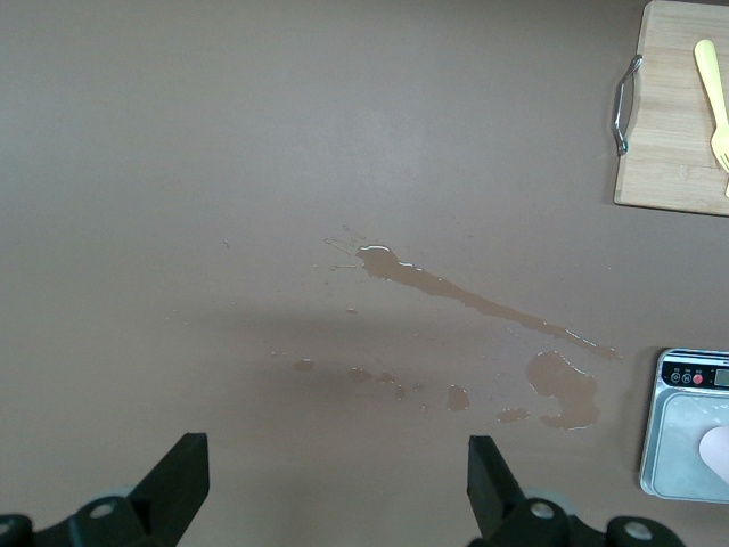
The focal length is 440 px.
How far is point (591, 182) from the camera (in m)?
0.55
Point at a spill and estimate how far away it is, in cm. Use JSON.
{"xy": [553, 376], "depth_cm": 58.6}
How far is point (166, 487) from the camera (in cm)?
11.9
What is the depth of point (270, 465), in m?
0.60
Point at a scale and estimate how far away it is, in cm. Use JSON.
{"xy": [685, 466], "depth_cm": 56.5}
